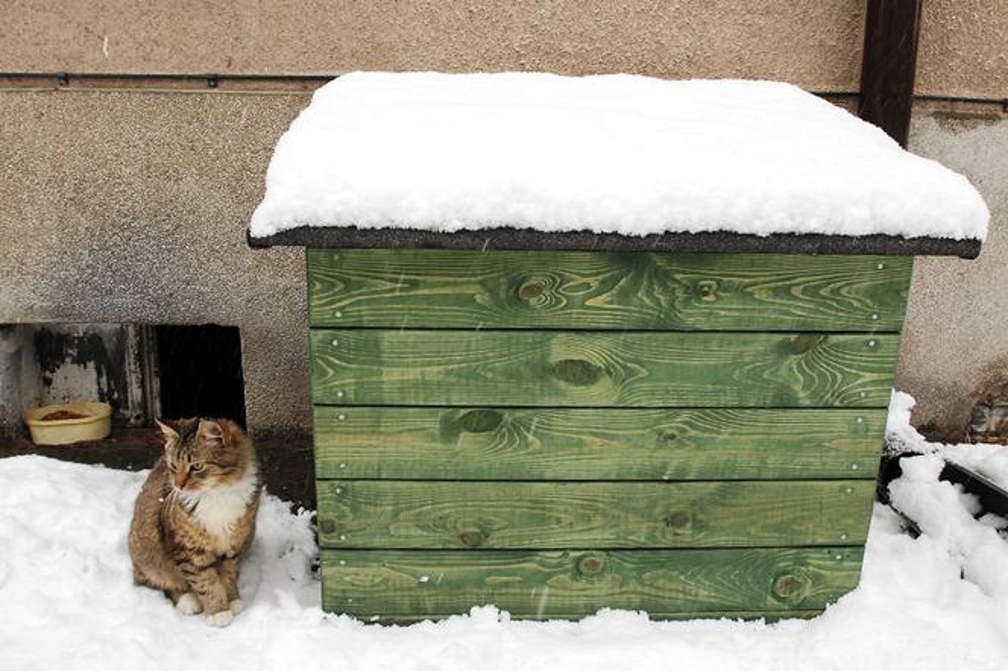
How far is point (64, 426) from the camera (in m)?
3.639
